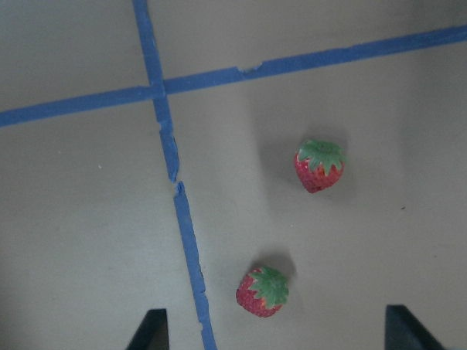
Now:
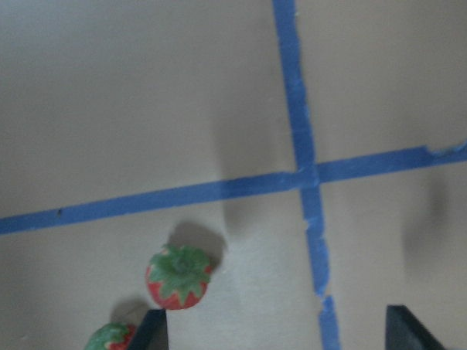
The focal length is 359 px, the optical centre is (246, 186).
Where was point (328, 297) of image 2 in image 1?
[180, 182]
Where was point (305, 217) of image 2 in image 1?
[158, 120]
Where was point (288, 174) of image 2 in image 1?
[143, 88]
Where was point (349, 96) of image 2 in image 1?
[182, 30]
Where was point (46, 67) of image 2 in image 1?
out of view
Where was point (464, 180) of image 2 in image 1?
[262, 90]
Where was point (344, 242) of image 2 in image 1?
[187, 138]
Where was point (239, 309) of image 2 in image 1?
[114, 196]
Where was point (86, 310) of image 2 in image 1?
out of view
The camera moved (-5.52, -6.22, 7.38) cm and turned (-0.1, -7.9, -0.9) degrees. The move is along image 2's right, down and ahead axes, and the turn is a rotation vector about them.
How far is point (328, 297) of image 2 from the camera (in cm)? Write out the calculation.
Same point in image 1: (180, 182)
Lens distortion: small
Without the rotation = (180, 182) rotated by (0.1, 7.9, 0.9) degrees = (230, 181)
Shift in y = 181 - 297 = -116 px
Pixels from centre = 181 - 186 = -5 px
Depth = (focal length * move down - pixels from centre * move ahead) / shift = (359 * (-6.22) - (-5) * 7.38) / (-116) = (-2232.98 - (-36.9)) / (-116) = -2196.08 / (-116) = 18.9 cm
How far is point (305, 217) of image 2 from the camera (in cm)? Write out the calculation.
Same point in image 1: (158, 120)
Lens distortion: small
Without the rotation = (158, 120) rotated by (0.1, 7.9, 0.9) degrees = (210, 120)
Shift in y = 120 - 217 = -97 px
Pixels from centre = 120 - 186 = -66 px
Depth = (focal length * move down - pixels from centre * move ahead) / shift = (359 * (-6.22) - (-66) * 7.38) / (-97) = (-2232.98 - (-487.08)) / (-97) = -1745.9 / (-97) = 18.0 cm
